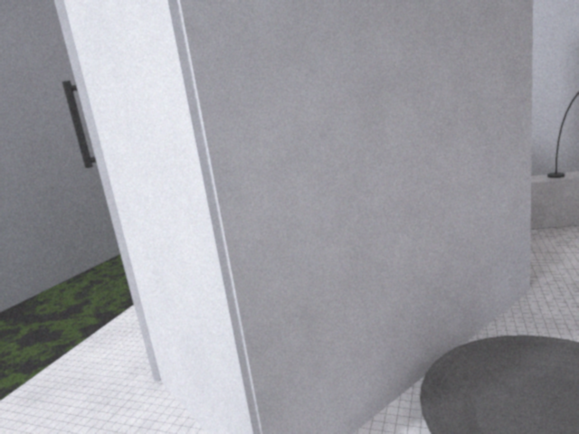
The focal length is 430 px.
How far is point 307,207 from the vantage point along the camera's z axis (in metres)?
0.327

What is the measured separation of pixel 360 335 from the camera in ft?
1.266

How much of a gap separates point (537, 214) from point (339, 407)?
2.066 ft

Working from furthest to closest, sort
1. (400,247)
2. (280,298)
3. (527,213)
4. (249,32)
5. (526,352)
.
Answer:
(527,213)
(526,352)
(400,247)
(280,298)
(249,32)

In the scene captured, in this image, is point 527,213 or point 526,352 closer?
point 526,352

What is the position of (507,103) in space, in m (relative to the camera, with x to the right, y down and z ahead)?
(0.252, -0.132, 0.495)

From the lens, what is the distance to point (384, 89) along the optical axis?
36.4cm

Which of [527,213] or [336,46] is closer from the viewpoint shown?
[336,46]

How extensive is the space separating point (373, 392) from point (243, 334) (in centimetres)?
17.4

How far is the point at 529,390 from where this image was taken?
41.3 cm

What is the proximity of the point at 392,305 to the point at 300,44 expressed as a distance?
0.249 m

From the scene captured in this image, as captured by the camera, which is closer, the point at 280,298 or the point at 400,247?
the point at 280,298

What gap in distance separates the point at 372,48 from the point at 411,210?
152 mm

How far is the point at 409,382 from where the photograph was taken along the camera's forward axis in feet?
1.456

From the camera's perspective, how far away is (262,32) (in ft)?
0.931

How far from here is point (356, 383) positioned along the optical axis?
0.391 metres

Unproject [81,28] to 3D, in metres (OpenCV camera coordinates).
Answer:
(-0.187, -0.170, 0.384)

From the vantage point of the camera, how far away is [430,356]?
0.463 metres

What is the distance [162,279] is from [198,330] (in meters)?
0.070

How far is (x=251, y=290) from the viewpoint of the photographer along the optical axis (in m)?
0.305

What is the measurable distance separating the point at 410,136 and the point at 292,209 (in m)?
0.149

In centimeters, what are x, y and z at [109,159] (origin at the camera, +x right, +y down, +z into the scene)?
(-18.0, -5.8, 42.9)

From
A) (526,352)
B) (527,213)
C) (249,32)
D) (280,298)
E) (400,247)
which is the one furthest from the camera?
(527,213)
